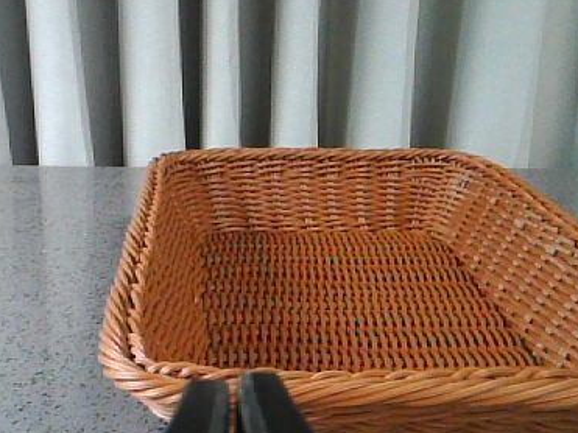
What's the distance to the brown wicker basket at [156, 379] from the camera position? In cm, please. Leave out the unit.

26.3

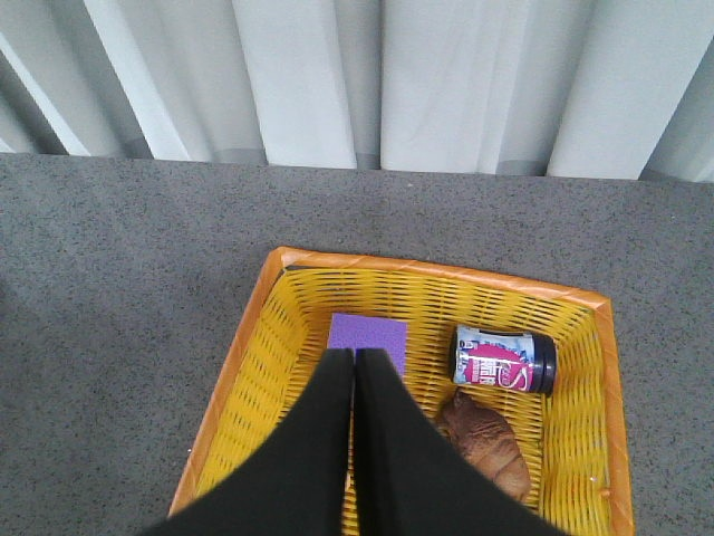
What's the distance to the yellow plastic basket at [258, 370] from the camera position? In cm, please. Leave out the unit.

43.3

